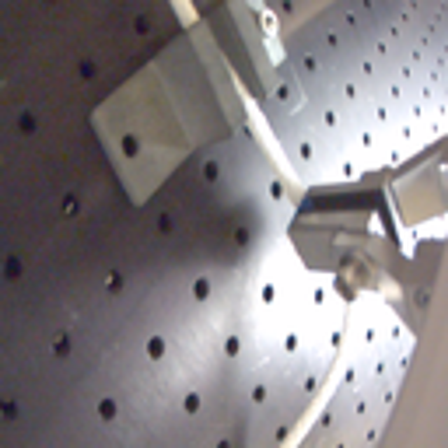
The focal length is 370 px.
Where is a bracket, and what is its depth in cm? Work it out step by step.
Position in the image: (176, 106)
Edges: (108, 160), (268, 35)
Size in the image = sqrt((268 - 108)^2 + (160 - 35)^2) = 203 px
Actual size: about 6.3 cm
Depth = focal length * actual size / size in the image = 370 * 6.3 / 203 = 11.5 cm
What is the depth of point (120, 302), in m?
0.122
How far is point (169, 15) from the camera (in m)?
0.129
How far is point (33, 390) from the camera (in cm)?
10.3
